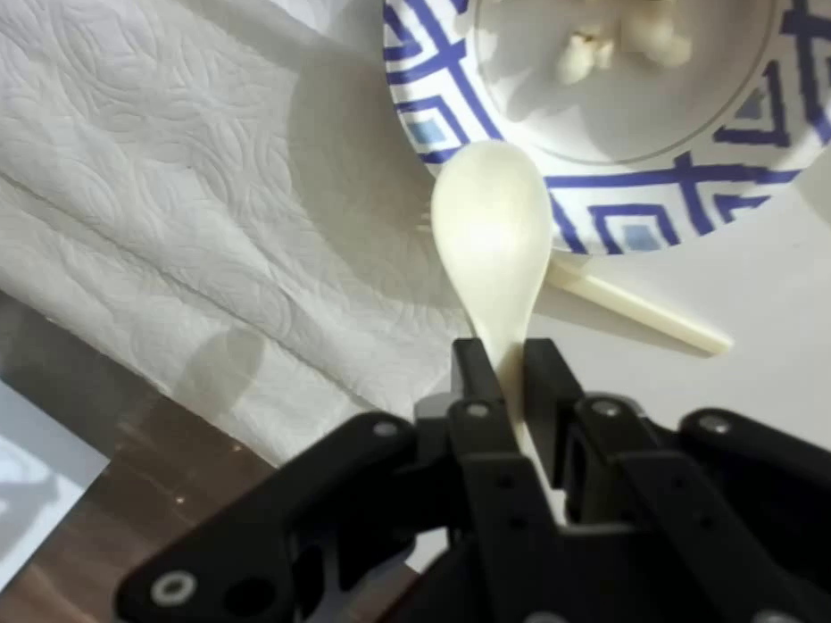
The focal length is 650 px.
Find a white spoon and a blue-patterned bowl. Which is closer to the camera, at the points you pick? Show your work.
White spoon: pixel (495, 218), depth ≈ 17.3 cm
Blue-patterned bowl: pixel (751, 172), depth ≈ 21.6 cm
Depths: 17.3 < 21.6
Answer: white spoon
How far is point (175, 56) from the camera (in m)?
0.29
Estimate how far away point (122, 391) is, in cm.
178.1
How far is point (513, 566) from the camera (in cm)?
7.8
